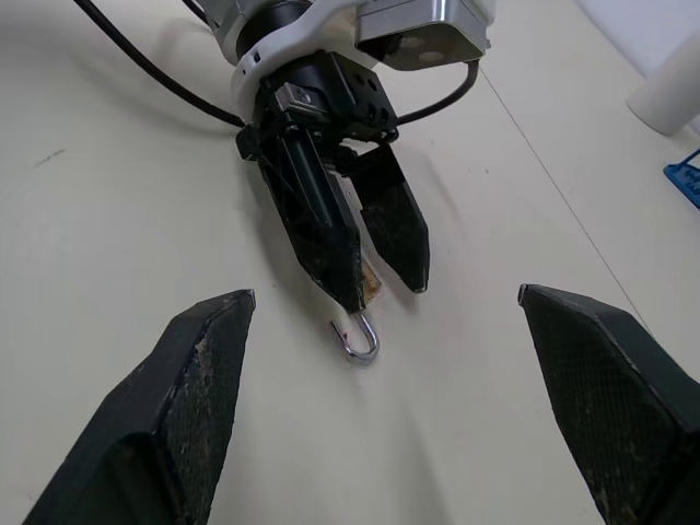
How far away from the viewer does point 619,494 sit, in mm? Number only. 67
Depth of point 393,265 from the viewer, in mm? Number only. 212
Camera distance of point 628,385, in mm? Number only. 65
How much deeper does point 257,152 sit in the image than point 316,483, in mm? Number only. 31
